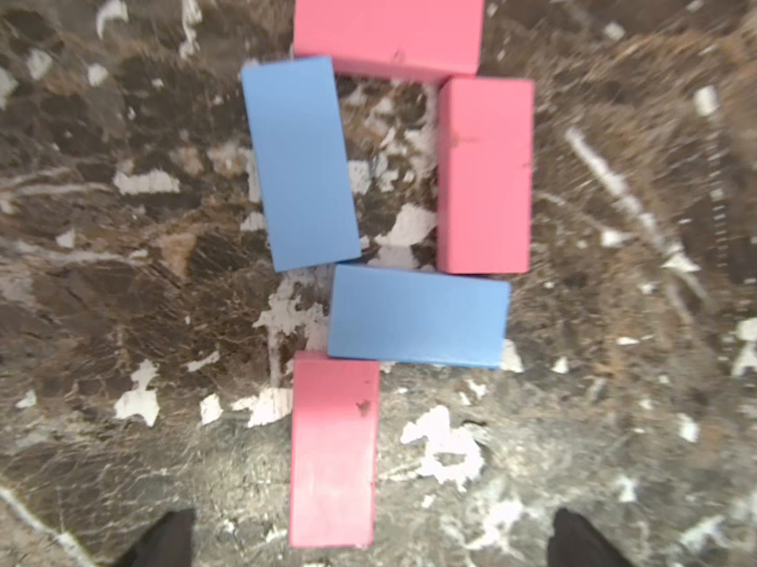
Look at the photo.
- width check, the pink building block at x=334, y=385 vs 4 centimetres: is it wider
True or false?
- false
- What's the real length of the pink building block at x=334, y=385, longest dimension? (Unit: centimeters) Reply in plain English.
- About 6.0 centimetres, I think.
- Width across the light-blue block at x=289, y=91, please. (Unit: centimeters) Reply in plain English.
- 2.8 centimetres or so.
